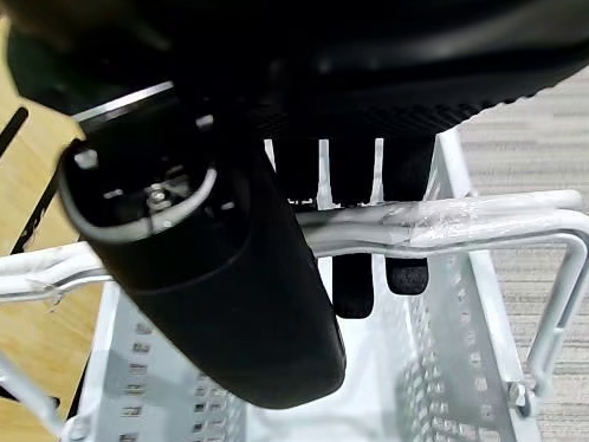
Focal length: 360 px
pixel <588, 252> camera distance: 9.5 centimetres
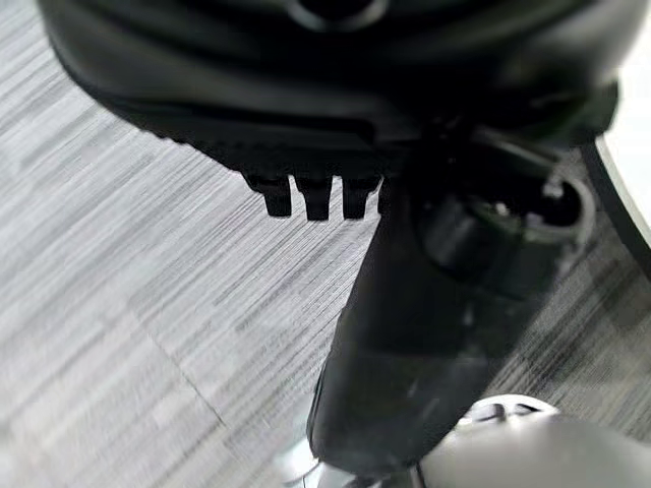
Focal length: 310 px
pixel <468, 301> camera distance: 5.2 centimetres
